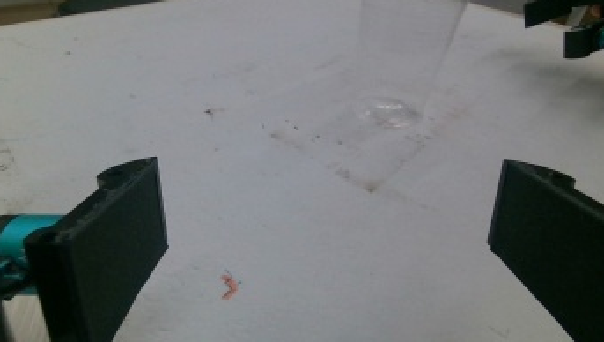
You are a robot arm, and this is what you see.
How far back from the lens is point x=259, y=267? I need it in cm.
15.7
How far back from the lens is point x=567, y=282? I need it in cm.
7.4
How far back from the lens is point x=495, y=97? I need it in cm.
31.5
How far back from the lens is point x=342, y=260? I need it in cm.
16.4
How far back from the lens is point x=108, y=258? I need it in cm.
6.7
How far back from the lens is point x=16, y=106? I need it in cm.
23.6
